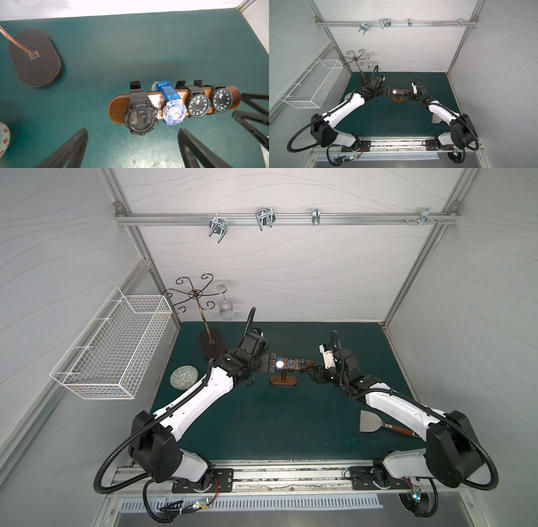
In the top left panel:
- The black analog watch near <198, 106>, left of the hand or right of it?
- right
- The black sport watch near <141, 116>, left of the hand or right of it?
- right
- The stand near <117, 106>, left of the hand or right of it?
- left
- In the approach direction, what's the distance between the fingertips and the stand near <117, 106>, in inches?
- about 2 inches
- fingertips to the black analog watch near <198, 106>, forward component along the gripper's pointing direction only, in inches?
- about 2 inches
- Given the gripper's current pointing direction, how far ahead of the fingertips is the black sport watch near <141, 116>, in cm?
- about 4 centimeters
